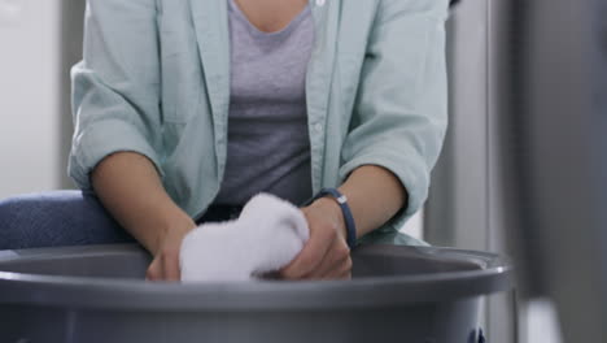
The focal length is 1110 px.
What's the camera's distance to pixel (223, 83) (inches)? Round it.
55

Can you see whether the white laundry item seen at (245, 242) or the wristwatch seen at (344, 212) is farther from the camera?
wristwatch

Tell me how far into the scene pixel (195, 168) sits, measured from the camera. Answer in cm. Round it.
141

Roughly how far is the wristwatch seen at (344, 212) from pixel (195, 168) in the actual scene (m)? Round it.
0.27

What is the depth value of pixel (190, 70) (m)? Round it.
1.40

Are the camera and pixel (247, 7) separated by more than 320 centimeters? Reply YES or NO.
NO

